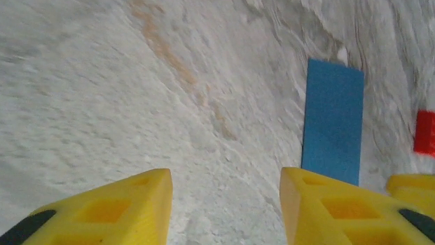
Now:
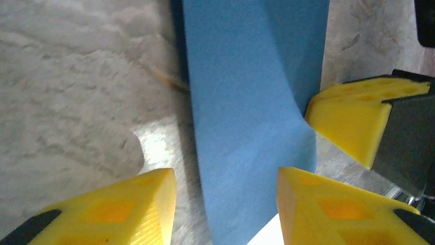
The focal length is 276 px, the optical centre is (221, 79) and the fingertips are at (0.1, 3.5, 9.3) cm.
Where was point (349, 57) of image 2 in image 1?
[373, 179]
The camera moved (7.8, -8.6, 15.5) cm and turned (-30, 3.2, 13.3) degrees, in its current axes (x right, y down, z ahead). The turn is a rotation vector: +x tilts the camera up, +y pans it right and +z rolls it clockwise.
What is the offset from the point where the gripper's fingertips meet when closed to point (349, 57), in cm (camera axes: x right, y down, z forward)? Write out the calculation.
In image 1: (373, 179)
Lens distortion: small
With the camera's turn undone = (373, 179) rotated by (30, -3.2, -13.3) degrees = (353, -4)
Parallax in y = -4 − 57 = -61 px
Pixels from centre = -4 − 79 = -83 px
Depth = (focal length × move down − pixels from centre × move ahead) / parallax = (276 × (-8.6) − (-83) × 15.5) / (-61) = (-2373.6 − (-1286.5)) / (-61) = -1087.1 / (-61) = 17.8 cm
Right of the camera = (x − centre x) × depth / focal length = (349 − 221) × 17.8 / 276 = 8.3 cm
Down from the camera = (y − centre y) × depth / focal length = (57 − 79) × 17.8 / 276 = -1.4 cm
Offset = (right, down, depth) − fingertips = (8.3, -1.4, 17.8) − (0.1, 3.5, 9.3) = (8.2, -4.9, 8.5) cm
If I closed now, would that point be between the fingertips? no
